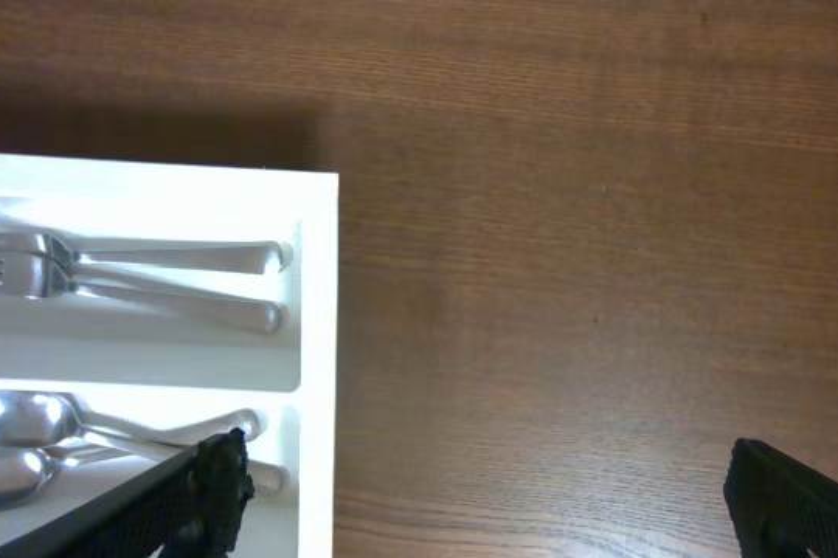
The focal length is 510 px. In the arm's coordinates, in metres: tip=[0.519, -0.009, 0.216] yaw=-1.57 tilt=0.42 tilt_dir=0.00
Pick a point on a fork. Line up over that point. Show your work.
Fork: pixel (28, 276)
Where the gripper would land: (486, 332)
Gap right in the picture ≈ -0.272 m
Gap up in the picture ≈ 0.033 m
Picture right, in the arm's axes = (cos(yaw), sin(yaw)) = (cos(-1.57), sin(-1.57)) = (0.001, -1.000)
Picture up, in the arm's axes = (-sin(yaw), cos(yaw)) = (1.000, 0.001)
Move = gap right × picture right + gap up × picture up = -0.272 × (0.001, -1.000) + 0.033 × (1.000, 0.001) = (0.033, 0.272) m
Goal = tip + move = (0.519, -0.009) + (0.033, 0.272) = (0.552, 0.263) m
Length of the move = √(0.033² + 0.272²) = 0.274 m
Lined up to begin with (within 0.02 m)? 0.274 ≥ 0.02, so no
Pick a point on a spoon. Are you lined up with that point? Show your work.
Spoon: pixel (25, 467)
Where the gripper would land: (486, 332)
Gap right in the picture ≈ -0.278 m
Gap up in the picture ≈ -0.082 m
Picture right, in the arm's axes = (cos(yaw), sin(yaw)) = (cos(-1.57), sin(-1.57)) = (0.001, -1.000)
Picture up, in the arm's axes = (-sin(yaw), cos(yaw)) = (1.000, 0.001)
Move = gap right × picture right + gap up × picture up = -0.278 × (0.001, -1.000) + (-0.082) × (1.000, 0.001) = (-0.082, 0.278) m
Goal = tip + move = (0.519, -0.009) + (-0.082, 0.278) = (0.437, 0.269) m
Length of the move = √((-0.082)² + 0.278²) = 0.290 m
Lined up (within 0.02 m)? 0.290 ≥ 0.02, so no
